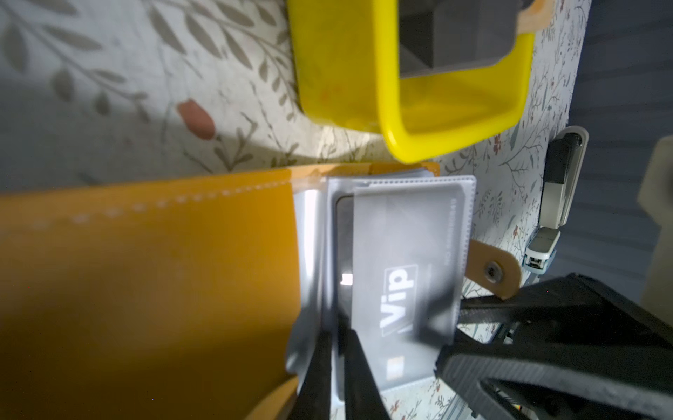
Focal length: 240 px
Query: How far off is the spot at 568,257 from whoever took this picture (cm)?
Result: Roughly 51.7 centimetres.
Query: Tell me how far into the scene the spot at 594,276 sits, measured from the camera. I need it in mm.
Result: 491 millimetres, roughly.
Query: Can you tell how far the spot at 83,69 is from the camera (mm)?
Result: 45 millimetres from the camera.
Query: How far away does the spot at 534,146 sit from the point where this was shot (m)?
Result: Somewhere near 0.298 metres.
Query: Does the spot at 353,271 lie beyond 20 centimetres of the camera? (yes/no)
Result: No
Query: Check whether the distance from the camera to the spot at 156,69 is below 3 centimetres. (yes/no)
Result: No
